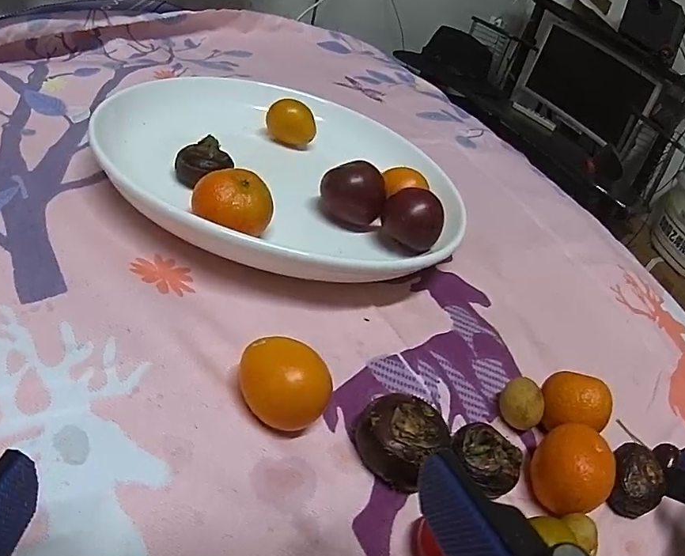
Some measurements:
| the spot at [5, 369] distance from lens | 15.5cm |
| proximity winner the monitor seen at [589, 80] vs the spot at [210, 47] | the spot at [210, 47] |
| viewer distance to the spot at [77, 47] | 45.4cm |
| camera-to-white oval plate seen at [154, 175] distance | 28.5cm |
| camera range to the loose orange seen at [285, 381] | 17.6cm |
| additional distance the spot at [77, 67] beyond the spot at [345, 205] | 8.6cm |
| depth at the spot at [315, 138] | 40.1cm |
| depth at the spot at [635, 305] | 39.9cm |
